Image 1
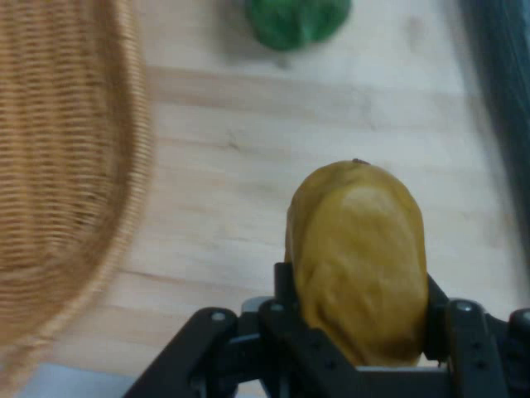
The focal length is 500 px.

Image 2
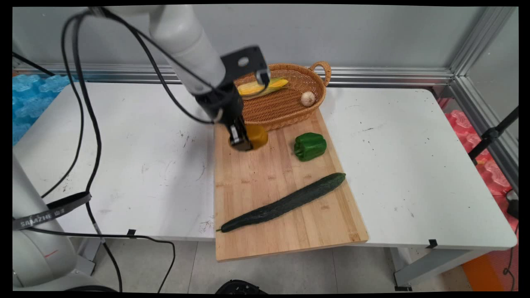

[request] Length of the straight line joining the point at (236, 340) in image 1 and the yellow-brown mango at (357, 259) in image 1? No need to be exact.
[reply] 4 cm.
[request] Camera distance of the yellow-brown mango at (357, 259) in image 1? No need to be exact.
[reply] 14 cm.
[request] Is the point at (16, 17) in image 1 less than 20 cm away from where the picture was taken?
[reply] Nope.
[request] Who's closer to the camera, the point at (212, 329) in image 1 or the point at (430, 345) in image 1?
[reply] The point at (212, 329) in image 1.
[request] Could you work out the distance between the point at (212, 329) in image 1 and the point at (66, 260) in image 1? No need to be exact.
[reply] 25 cm.
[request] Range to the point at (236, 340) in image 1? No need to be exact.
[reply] 13 cm.
